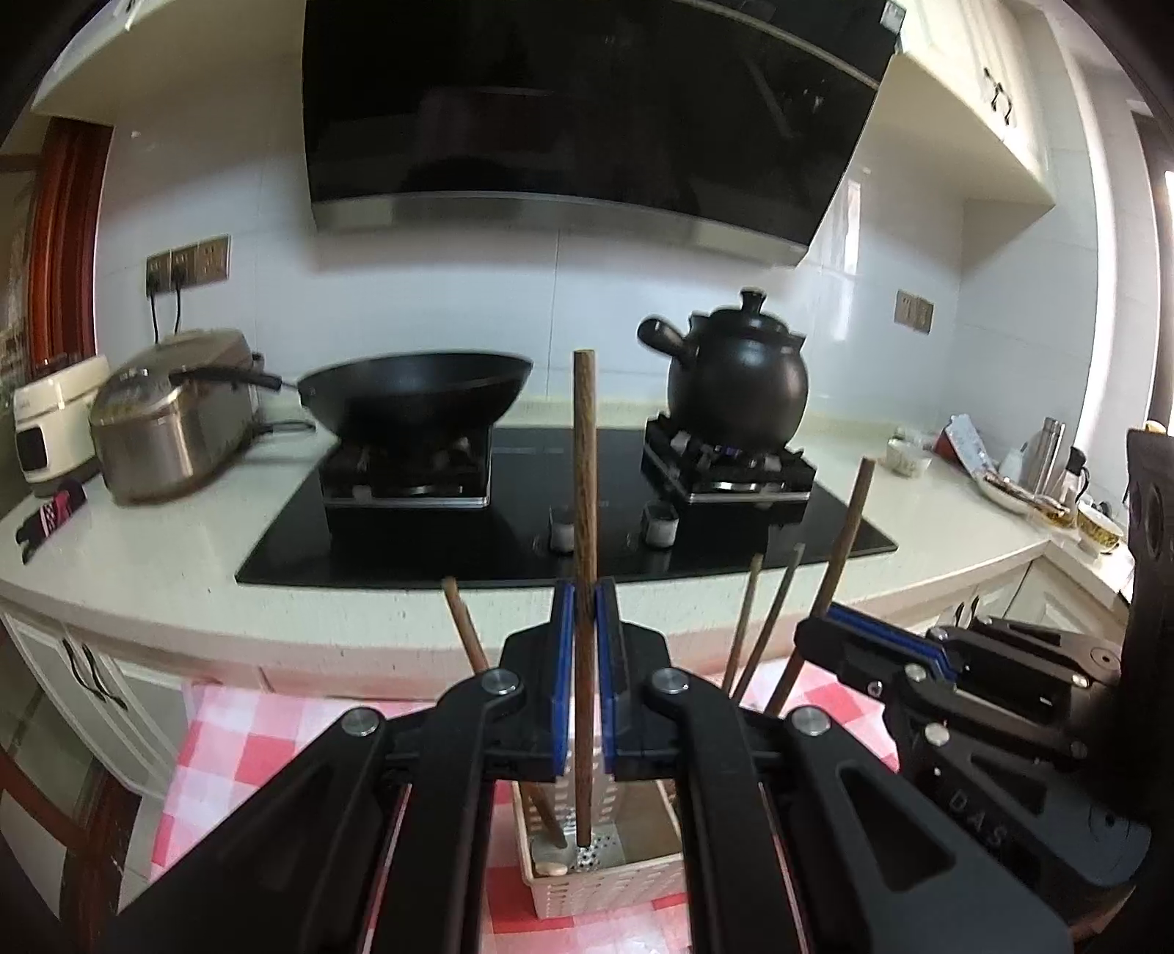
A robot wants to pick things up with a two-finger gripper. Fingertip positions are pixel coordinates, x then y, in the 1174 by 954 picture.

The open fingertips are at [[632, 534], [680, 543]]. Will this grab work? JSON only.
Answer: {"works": true}

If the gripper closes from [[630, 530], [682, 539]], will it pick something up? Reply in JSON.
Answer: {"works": true}

